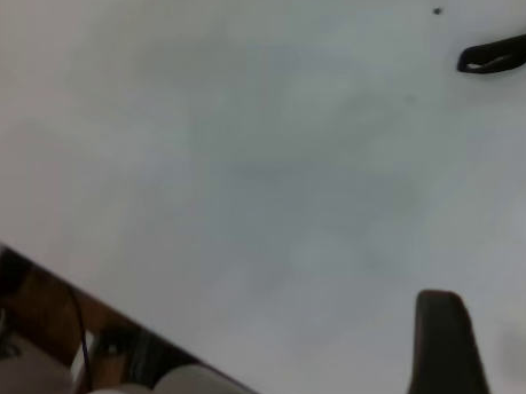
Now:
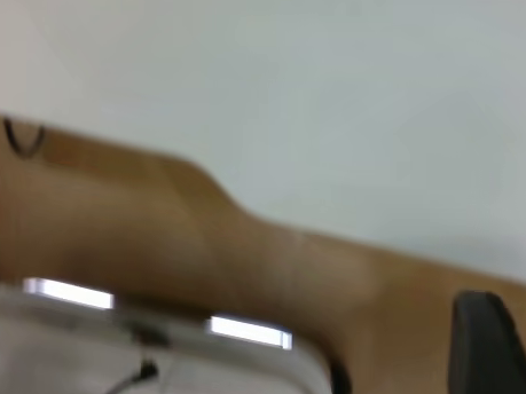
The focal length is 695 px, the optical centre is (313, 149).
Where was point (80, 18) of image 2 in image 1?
[290, 269]
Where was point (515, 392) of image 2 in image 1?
on the gripper
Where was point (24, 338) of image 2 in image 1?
out of view
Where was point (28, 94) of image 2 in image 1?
[227, 338]
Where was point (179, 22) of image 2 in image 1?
[391, 297]
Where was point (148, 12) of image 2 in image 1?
[360, 278]
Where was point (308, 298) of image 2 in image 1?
out of view
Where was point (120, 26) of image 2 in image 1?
[328, 288]
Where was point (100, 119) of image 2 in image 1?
[291, 385]
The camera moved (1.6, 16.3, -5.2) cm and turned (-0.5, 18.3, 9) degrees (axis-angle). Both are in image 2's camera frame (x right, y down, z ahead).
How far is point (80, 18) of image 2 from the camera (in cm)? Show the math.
Match in image 1: (290, 269)
Lens distortion: small
Corrected for the turn = (290, 269) rotated by (0.5, -18.3, -9) degrees = (79, 290)
Parallax in y = 290 − 18 = 272 px
Pixels from centre = 290 − 149 = 141 px
Depth = (focal length × move down − pixels from centre × move ahead) ÷ parallax = (695 × 16.3 − 141 × (-5.2)) ÷ 272 = (11328.5 − (-733.2)) ÷ 272 = 12061.7 ÷ 272 = 44.3 cm
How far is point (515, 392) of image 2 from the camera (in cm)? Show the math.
Match in image 1: it moves with the camera, so can't triangulate
Depth by eye ≈ 8.9 cm
